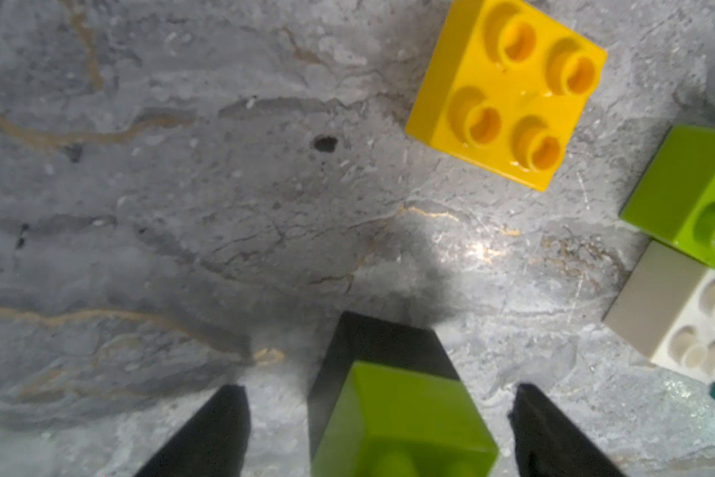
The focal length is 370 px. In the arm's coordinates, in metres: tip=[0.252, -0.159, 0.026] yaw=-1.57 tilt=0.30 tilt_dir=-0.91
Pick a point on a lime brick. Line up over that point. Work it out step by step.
Lime brick: at (397, 446)
Going straight down, the gripper lands at: (366, 359)
Error right in the image ≈ -0.004 m
Error up in the image ≈ 0.018 m (measured parallel to the ground, though from here the point appears below the landing spot)
Image right, in the arm's axes = (cos(yaw), sin(yaw)) = (cos(-1.57), sin(-1.57)) = (0.001, -1.000)
Image up, in the arm's axes = (-sin(yaw), cos(yaw)) = (1.000, 0.001)
Move = error right × image right + error up × image up = -0.004 × (0.001, -1.000) + 0.018 × (1.000, 0.001) = (0.018, 0.004) m
Goal = tip + move = (0.252, -0.159) + (0.018, 0.004) = (0.270, -0.155) m
Length of the move = √(0.018² + 0.004²) = 0.018 m
Lined up before the move (within 0.02 m)? 0.018 < 0.02, so yes
